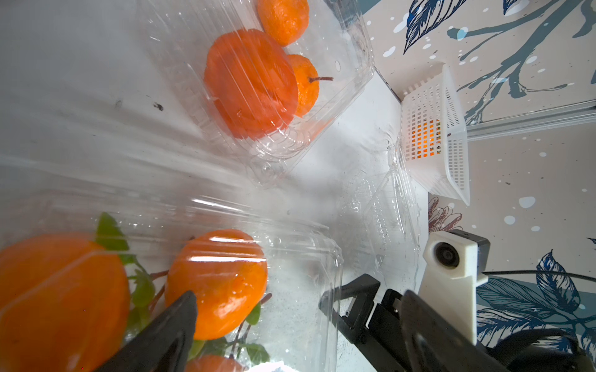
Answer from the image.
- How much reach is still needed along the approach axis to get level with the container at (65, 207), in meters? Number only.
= 0.041
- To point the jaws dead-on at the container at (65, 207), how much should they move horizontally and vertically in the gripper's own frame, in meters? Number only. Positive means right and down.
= (-0.136, -0.020)
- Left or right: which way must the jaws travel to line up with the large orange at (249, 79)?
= left
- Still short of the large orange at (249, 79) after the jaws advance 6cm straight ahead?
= Yep.
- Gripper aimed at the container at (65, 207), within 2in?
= Nope.
